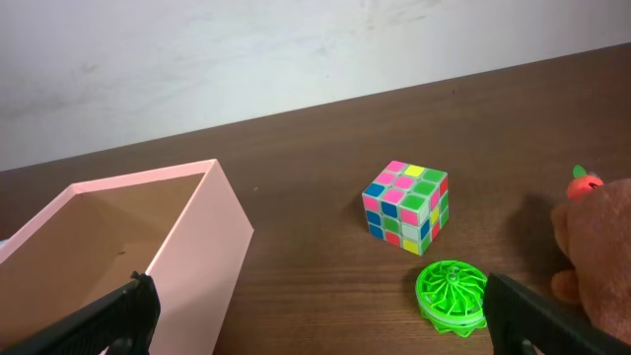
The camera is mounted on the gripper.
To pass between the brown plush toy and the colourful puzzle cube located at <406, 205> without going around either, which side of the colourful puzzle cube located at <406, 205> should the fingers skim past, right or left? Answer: Right.
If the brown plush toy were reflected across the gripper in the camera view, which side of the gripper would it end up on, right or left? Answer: Left.
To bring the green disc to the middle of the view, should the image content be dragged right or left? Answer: Left.
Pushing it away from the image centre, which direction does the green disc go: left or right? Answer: Right.
